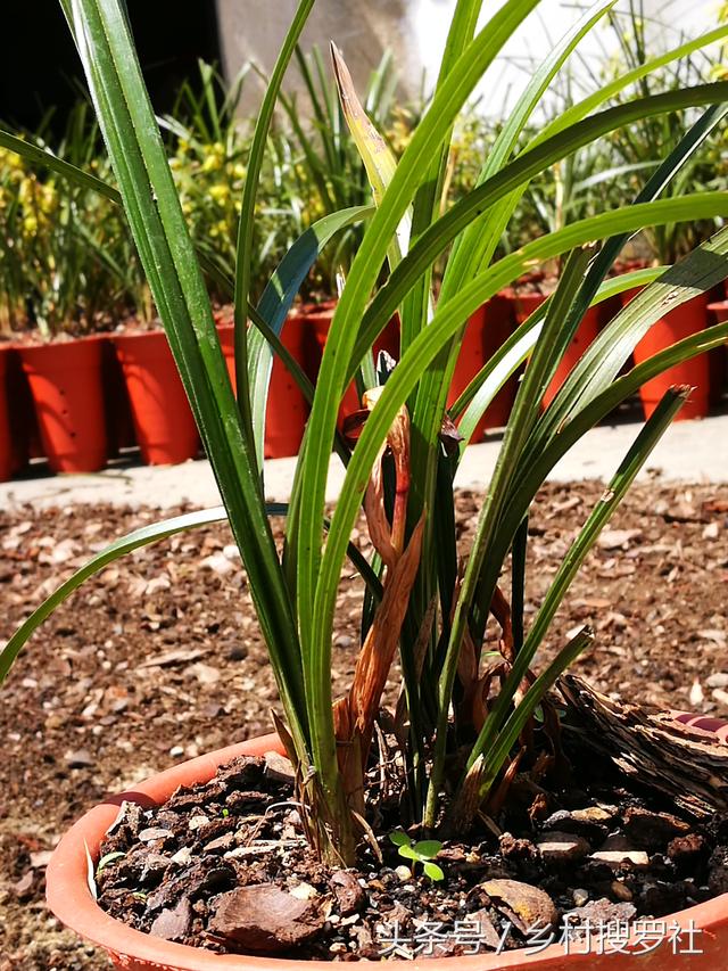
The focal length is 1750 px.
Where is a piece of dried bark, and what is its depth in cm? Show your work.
Location: (266, 918)
Edge pixels: (214, 915), (324, 922)
Size in the image = √((324 - 214)² + (922 - 915)²) = 110 px
Physical size ≈ 4.9 cm
Distance = focal length × physical size / size in the image = 1750 × 4.9 / 110 = 78.0 cm
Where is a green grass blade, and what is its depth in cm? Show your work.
Location: (573, 566)
Edge pixels: (468, 764), (683, 388)
Size in the image = √((683 - 468)² + (764 - 388)²) = 433 px
Physical size ≈ 19.8 cm
Distance = focal length × physical size / size in the image = 1750 × 19.8 / 433 = 80.0 cm
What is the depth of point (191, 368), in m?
0.78
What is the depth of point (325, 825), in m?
0.81
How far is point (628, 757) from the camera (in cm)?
85.0
